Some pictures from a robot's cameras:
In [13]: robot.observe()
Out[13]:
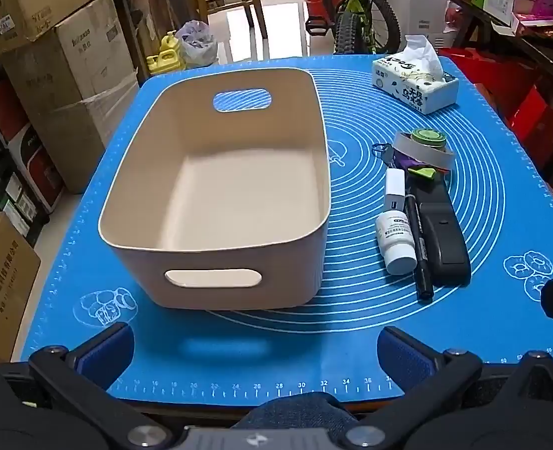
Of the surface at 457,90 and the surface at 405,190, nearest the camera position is the surface at 405,190.
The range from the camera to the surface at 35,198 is 109.4 centimetres.
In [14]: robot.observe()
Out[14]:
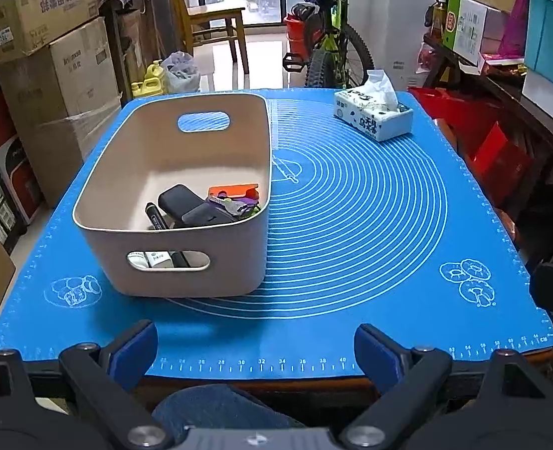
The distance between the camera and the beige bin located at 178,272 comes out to 35.1 centimetres.
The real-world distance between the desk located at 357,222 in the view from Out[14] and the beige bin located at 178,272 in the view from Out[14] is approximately 24.5 centimetres.
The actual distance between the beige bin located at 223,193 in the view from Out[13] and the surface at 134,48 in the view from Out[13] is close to 111.4 centimetres.
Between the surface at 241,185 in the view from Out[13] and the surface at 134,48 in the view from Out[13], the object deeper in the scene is the surface at 134,48 in the view from Out[13].
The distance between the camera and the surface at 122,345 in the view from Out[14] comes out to 10.7 centimetres.
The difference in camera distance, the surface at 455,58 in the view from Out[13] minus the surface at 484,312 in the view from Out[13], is 73.9 centimetres.
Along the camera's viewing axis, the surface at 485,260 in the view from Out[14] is 42.6 centimetres out.
